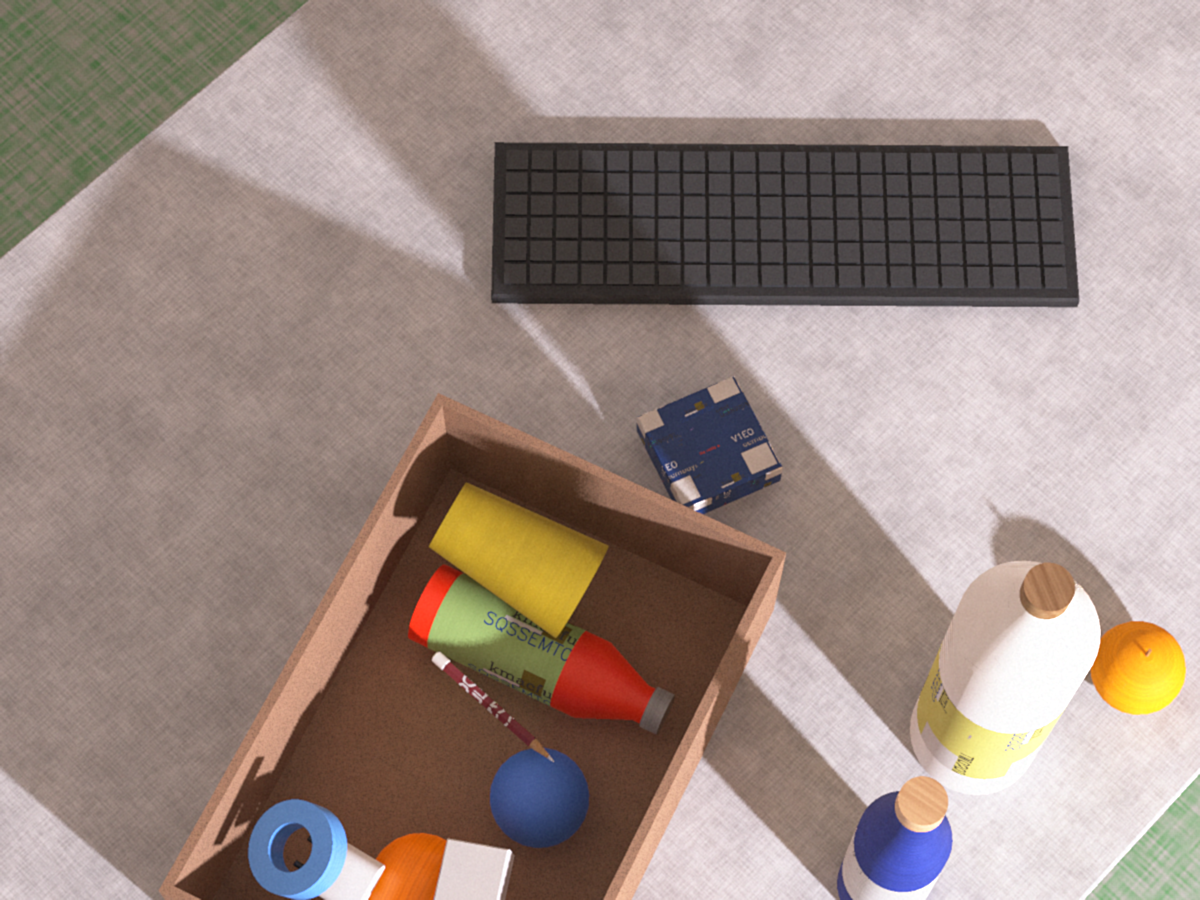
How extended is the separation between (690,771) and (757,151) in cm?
48.9

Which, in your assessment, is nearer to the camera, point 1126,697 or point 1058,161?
point 1126,697

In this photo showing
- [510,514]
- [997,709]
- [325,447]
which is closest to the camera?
[997,709]

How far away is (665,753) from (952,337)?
0.38 m

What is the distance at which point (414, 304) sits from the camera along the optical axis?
1884mm

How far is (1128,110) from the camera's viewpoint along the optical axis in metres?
1.95

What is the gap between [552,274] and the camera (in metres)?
1.88

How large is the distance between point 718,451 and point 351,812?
36.2 centimetres

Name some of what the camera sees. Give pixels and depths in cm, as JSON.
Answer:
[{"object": "bottle", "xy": [898, 845], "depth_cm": 155.6}, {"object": "cup", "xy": [519, 555], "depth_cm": 168.1}]

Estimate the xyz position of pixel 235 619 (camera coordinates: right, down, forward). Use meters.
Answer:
(-0.257, 0.119, 1.791)

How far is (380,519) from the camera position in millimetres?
1698

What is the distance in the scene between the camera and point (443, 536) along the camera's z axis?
1689mm

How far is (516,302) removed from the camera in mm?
1881

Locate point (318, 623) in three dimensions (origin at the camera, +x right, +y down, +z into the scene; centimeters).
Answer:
(-18.4, 11.4, 166.5)

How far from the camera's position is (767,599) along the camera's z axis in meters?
1.71

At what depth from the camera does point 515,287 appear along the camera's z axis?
6.149ft

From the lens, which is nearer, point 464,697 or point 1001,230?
point 464,697

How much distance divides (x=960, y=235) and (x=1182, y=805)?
2.465 ft
